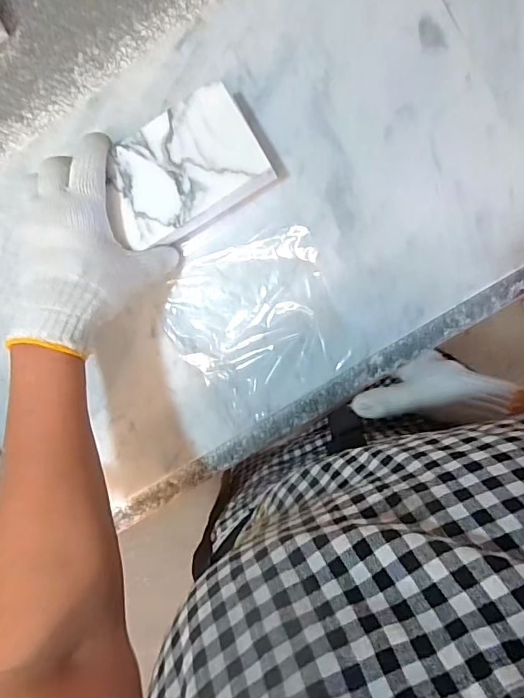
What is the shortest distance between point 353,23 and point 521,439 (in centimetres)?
34.1

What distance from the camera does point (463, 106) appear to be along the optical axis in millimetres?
384

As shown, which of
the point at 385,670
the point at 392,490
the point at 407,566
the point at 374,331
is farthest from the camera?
the point at 374,331

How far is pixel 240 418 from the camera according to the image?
16.99 inches

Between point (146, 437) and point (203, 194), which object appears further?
point (146, 437)

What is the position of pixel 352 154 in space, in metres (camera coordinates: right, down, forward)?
(0.072, -0.157, 0.394)

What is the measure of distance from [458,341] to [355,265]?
2.618ft

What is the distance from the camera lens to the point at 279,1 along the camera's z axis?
15.21 inches

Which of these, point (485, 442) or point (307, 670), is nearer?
point (307, 670)

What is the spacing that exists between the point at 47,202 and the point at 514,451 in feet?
1.091

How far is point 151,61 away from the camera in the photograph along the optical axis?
0.401m

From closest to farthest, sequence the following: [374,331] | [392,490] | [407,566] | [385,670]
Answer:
[385,670], [407,566], [392,490], [374,331]

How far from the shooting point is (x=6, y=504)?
30.0 cm

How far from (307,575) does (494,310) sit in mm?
310

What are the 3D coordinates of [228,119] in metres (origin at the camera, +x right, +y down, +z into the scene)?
(-0.024, -0.168, 0.360)

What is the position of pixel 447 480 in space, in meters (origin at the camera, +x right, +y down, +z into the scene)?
(0.078, 0.056, 0.207)

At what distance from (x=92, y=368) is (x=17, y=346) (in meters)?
0.110

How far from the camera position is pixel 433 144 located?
389mm

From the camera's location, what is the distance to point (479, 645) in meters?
0.151

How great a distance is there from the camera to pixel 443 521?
191 millimetres

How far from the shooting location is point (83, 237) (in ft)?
1.113

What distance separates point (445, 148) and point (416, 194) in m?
0.042

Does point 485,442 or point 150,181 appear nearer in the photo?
point 485,442
